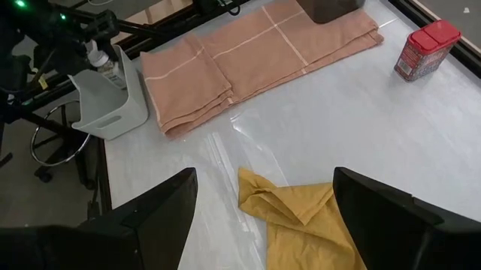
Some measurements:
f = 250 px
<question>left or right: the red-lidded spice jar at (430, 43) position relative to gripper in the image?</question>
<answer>right</answer>
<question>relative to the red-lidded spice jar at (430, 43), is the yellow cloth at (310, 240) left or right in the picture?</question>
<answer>left</answer>
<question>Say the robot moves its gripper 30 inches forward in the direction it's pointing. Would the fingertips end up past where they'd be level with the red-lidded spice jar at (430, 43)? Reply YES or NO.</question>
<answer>YES</answer>
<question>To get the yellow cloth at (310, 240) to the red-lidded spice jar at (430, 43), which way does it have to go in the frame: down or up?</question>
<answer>up</answer>
